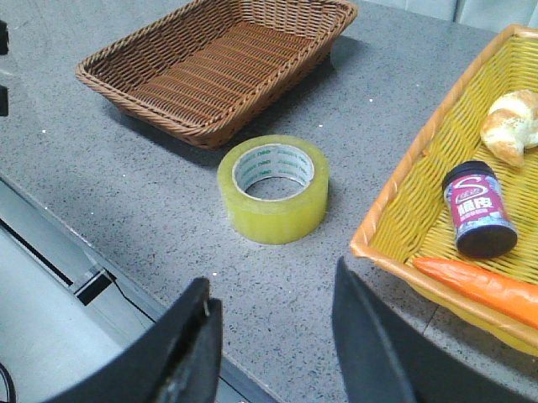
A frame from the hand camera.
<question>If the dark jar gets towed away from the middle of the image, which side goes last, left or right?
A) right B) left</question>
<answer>B) left</answer>
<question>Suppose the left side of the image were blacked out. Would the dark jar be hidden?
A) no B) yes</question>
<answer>A) no</answer>
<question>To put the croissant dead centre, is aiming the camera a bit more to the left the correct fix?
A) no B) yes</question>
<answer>A) no</answer>
